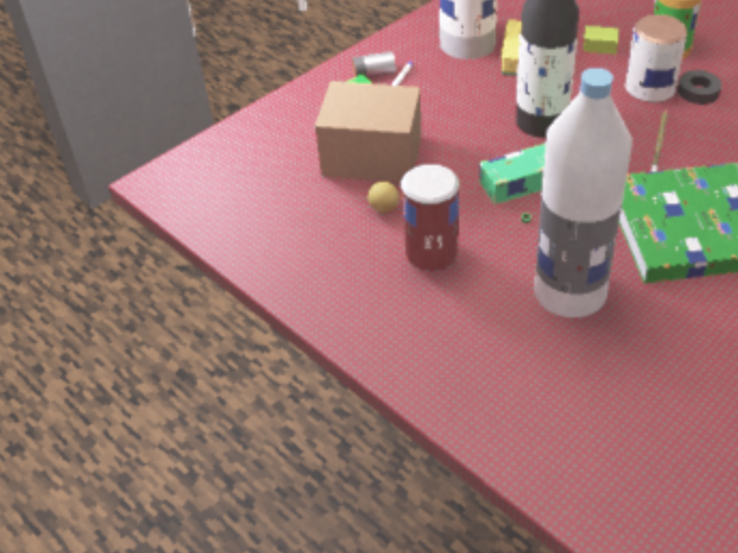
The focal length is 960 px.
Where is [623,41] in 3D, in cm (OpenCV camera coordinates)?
(40.6, -37.6, 149.4)

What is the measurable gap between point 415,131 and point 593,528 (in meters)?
0.580

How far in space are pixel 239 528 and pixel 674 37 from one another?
1.247m

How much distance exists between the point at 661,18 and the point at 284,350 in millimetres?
1217

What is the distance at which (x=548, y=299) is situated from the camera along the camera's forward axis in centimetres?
111.3

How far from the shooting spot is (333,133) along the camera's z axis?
125.3cm

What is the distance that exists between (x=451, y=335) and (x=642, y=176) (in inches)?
13.85

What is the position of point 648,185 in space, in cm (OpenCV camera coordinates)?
(36.3, -11.8, 122.1)

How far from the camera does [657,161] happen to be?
1283 millimetres

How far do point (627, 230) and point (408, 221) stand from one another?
0.935ft

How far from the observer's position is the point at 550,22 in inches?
47.41

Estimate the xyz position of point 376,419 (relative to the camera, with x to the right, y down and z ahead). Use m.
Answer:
(0.018, 0.305, 2.097)

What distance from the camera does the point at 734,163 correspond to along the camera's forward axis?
1.240m

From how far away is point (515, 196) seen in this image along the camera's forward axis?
125.6 centimetres

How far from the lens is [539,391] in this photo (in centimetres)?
104.9

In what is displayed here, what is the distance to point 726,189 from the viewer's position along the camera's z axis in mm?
1207

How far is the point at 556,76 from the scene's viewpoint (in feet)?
4.147
